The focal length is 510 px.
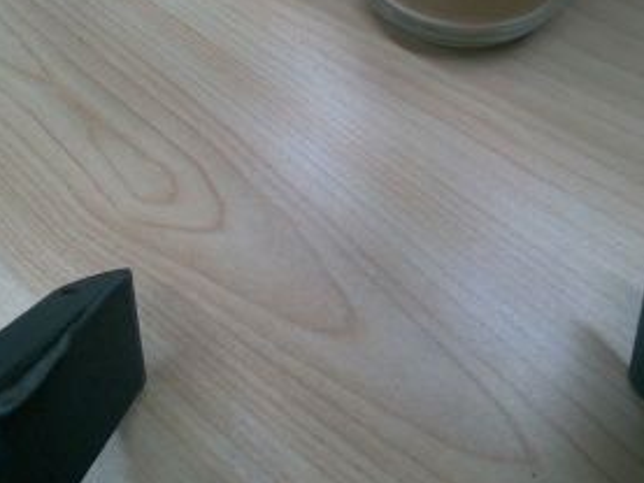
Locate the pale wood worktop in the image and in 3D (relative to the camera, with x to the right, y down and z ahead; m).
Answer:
(289,203), at (-0.009, -0.011, 0.145)

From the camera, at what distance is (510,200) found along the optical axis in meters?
0.143

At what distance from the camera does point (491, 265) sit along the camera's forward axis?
13.4cm

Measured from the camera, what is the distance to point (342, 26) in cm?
18.0

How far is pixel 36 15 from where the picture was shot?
0.613 ft

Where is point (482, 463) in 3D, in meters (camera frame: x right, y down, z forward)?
(0.036, 0.050, 0.111)

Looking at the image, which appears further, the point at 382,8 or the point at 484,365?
the point at 382,8

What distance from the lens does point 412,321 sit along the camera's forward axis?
12.7 cm

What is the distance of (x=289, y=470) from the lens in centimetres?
11.1

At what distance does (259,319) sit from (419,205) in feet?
0.181

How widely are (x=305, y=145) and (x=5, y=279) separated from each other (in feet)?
0.297

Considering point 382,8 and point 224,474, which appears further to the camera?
point 382,8

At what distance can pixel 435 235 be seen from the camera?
0.138 m

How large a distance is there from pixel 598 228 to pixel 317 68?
0.101m

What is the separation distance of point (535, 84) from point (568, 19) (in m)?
0.037

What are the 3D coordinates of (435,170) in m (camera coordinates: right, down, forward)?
(0.034, -0.021, 0.149)

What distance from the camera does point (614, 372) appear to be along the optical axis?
11.9 cm
